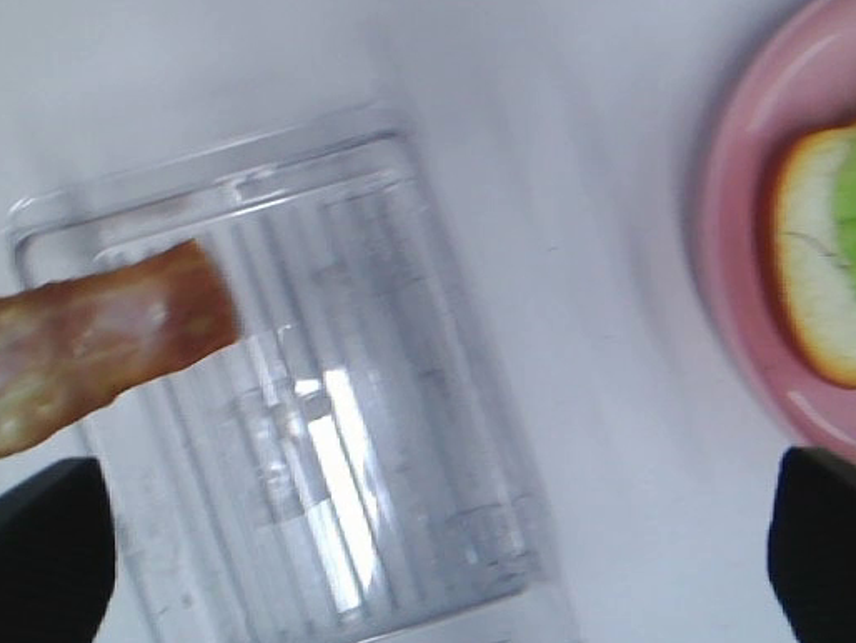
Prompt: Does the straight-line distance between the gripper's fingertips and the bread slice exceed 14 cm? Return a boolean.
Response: true

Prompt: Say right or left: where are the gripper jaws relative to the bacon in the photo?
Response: right

